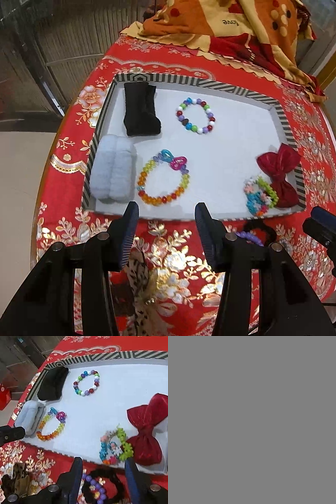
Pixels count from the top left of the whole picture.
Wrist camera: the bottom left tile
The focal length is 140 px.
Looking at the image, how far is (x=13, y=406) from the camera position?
2084 mm

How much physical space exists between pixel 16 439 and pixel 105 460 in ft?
0.461

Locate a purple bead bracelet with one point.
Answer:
[94, 494]

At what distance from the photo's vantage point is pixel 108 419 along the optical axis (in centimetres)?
24.2

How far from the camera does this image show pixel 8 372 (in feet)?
5.383

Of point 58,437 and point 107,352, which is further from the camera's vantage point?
point 107,352

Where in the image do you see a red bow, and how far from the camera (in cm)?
(147, 430), 18.1 cm

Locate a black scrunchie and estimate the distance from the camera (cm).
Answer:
(111, 480), 18.8 cm

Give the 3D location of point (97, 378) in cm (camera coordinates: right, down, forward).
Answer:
(2.8, -9.2, 29.7)

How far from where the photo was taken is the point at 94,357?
30.5 centimetres

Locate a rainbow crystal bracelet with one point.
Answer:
(53, 424)

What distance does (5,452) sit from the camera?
1.109ft

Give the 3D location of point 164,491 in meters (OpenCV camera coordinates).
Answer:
(0.047, 0.043, 0.065)

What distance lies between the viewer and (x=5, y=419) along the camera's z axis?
2.031 meters

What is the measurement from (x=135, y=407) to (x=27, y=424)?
0.739ft

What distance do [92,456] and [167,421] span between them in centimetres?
13.3

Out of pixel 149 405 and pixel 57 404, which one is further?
pixel 57 404

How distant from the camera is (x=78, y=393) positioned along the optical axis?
0.304 meters

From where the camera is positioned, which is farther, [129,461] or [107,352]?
[107,352]

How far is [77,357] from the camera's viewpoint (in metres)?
0.323

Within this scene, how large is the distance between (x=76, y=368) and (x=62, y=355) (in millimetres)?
131
